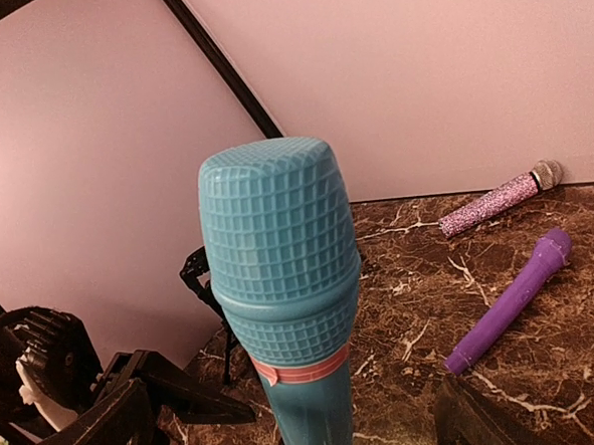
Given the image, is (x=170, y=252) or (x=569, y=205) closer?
(x=569, y=205)

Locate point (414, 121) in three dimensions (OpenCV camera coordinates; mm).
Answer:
(227, -196, 622)

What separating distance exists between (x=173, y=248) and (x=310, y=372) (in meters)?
0.730

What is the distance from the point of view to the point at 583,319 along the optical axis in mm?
287

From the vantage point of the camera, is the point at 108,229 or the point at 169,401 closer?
the point at 169,401

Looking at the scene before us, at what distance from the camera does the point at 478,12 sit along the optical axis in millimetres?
398

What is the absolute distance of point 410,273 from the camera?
0.546 meters

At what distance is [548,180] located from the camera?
45.7cm

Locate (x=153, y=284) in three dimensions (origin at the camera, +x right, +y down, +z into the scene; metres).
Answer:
(-0.329, 0.142, 0.734)

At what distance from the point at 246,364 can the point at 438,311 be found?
1.186 feet

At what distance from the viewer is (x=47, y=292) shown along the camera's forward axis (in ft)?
1.939

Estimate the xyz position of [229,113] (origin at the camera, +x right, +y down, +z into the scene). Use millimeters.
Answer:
(-176, -288, 864)

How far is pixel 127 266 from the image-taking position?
70.1 cm

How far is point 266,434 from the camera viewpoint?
1.430 ft

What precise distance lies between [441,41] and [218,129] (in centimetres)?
57.3

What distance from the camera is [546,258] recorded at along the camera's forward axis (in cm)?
34.5

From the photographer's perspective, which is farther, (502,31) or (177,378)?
(502,31)

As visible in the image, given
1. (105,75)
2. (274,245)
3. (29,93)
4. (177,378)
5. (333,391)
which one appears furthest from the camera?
(105,75)

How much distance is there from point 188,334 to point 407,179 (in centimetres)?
62.5

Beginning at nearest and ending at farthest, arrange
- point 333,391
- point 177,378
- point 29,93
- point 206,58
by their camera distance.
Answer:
1. point 333,391
2. point 177,378
3. point 29,93
4. point 206,58

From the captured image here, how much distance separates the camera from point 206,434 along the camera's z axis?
495 millimetres

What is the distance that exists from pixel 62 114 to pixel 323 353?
792mm

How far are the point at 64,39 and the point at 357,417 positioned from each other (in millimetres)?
946
